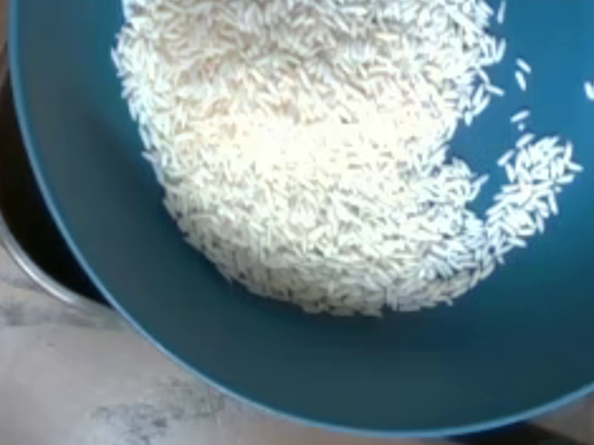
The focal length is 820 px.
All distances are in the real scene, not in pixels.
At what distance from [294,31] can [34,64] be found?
0.075m

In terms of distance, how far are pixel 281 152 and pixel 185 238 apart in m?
0.037

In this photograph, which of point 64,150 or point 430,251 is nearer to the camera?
point 64,150

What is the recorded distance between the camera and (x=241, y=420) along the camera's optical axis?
0.876 ft

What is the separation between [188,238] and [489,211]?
0.301ft

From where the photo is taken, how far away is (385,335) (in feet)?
0.804

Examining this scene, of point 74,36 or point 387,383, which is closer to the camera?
point 74,36

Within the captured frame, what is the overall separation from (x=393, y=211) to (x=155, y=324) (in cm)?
8.3

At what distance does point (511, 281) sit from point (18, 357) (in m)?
0.153

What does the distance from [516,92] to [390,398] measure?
98mm

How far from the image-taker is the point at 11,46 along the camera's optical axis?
17.9cm

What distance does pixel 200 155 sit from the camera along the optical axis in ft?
0.758

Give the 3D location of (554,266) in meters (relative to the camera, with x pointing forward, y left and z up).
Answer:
(0.252, -0.077, -0.013)

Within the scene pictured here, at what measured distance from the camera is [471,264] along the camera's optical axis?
0.256m

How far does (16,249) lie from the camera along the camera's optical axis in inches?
9.44

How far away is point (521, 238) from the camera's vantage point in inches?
10.10

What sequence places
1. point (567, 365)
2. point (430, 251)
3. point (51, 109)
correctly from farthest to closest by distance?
point (430, 251), point (567, 365), point (51, 109)

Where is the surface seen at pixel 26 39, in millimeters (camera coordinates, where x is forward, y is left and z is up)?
(183, 62, 42)

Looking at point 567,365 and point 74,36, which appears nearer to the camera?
point 74,36

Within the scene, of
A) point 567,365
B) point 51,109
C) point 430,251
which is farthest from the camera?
point 430,251

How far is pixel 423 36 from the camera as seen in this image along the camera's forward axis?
9.35 inches

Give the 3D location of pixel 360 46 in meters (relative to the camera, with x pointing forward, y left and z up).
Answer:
(0.234, -0.018, 0.050)

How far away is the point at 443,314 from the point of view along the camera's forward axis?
0.825 ft
